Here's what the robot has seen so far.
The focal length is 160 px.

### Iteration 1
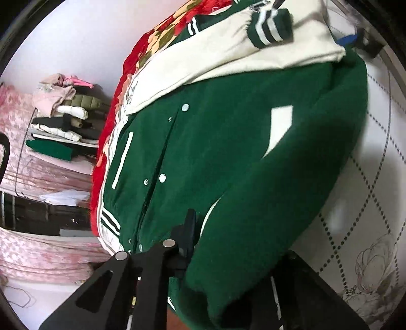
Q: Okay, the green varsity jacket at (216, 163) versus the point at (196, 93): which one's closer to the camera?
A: green varsity jacket at (216, 163)
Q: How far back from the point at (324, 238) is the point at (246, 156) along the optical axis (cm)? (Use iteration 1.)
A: 6.9
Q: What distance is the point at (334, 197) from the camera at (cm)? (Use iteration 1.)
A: 9.1

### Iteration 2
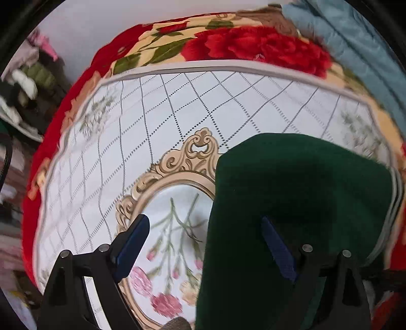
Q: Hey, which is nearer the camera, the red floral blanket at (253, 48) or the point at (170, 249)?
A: point at (170, 249)
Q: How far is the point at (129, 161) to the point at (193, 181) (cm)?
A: 11.1
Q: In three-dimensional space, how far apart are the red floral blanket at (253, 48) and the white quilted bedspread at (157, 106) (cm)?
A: 30.4
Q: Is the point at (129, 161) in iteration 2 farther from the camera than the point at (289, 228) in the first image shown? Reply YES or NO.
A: YES

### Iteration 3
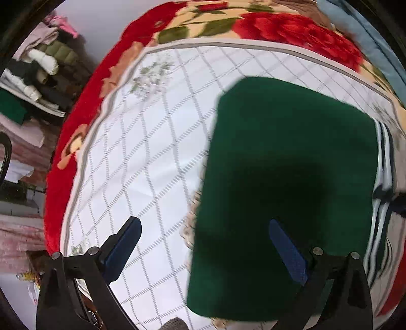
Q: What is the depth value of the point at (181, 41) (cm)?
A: 32.8
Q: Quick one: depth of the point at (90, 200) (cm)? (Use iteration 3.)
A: 26.2

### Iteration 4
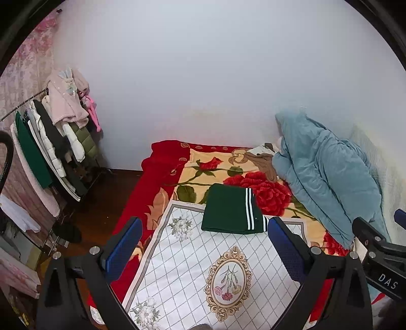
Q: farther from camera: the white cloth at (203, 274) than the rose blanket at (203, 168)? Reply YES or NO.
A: NO
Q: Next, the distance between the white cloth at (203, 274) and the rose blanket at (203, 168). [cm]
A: 71.9
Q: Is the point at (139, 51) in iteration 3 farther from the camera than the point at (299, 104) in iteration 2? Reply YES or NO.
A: YES
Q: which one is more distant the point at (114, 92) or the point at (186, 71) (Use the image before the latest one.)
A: point at (114, 92)
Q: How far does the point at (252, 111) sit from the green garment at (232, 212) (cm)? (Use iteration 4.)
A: 78.3
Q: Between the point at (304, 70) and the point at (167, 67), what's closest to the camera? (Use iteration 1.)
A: point at (304, 70)
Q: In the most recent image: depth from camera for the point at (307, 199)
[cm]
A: 79.0
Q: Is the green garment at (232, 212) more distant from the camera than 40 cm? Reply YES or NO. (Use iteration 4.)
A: YES
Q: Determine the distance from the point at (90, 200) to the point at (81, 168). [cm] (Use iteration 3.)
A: 9.4
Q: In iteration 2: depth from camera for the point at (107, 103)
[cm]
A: 30.7
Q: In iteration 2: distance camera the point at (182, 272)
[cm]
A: 16.5
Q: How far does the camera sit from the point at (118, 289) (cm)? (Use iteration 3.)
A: 20.7
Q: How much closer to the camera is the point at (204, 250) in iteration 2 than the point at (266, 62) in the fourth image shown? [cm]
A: 65.7
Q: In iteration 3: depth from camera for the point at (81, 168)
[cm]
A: 29.2
